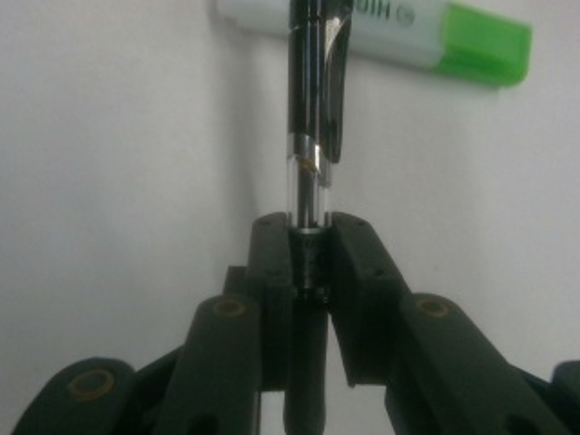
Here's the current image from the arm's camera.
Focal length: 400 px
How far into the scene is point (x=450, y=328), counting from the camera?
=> In this image, the depth of point (x=450, y=328) is roughly 63 millimetres.
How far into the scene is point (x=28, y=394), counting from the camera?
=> In this image, the depth of point (x=28, y=394) is roughly 121 millimetres.
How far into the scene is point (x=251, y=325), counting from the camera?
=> In this image, the depth of point (x=251, y=325) is roughly 61 millimetres.
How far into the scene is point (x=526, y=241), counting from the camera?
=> In this image, the depth of point (x=526, y=241) is roughly 175 millimetres.
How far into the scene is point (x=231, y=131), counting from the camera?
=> In this image, the depth of point (x=231, y=131) is roughly 136 millimetres.
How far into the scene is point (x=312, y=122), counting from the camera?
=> In this image, the depth of point (x=312, y=122) is roughly 83 millimetres.
